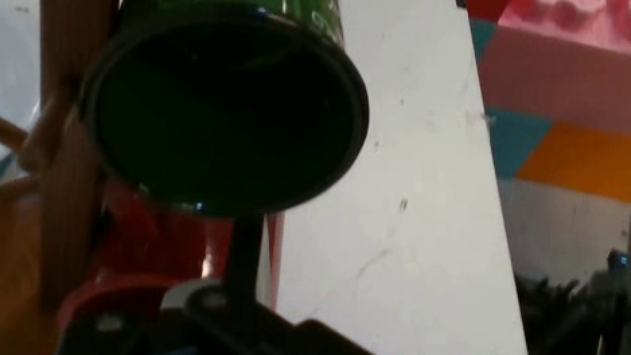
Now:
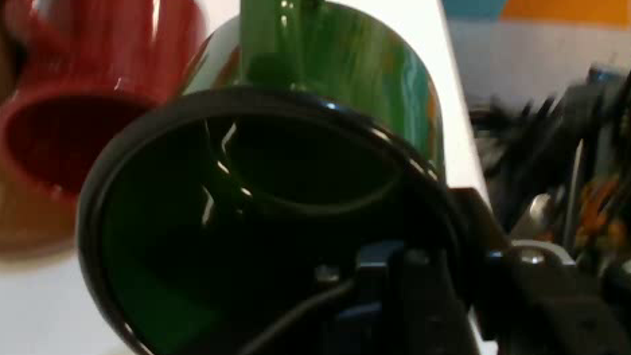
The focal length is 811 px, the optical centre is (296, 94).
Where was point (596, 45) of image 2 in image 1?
[610, 216]
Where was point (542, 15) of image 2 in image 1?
[559, 179]
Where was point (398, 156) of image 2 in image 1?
moved
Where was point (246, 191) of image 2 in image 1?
out of view
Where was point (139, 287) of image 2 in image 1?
out of view
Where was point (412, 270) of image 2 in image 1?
on the gripper
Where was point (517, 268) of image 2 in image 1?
on the gripper
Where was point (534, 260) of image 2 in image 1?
on the gripper
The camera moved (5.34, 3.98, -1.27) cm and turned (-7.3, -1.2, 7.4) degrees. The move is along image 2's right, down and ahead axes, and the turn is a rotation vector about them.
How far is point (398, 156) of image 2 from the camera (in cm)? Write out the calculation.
Same point in image 1: it moved, so can't triangulate
Depth: about 15.3 cm
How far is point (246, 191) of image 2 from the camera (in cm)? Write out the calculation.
Same point in image 1: out of view, so can't triangulate
Depth: about 22.6 cm
